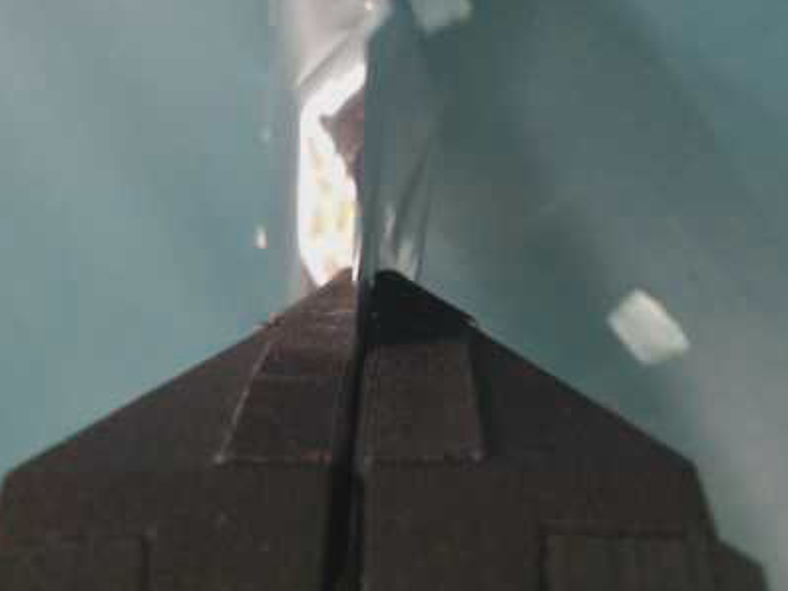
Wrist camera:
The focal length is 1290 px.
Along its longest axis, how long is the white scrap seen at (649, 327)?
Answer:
~1.8 centimetres
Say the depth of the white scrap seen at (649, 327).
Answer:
~29.1 centimetres
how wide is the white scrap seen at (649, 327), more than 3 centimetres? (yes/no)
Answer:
no
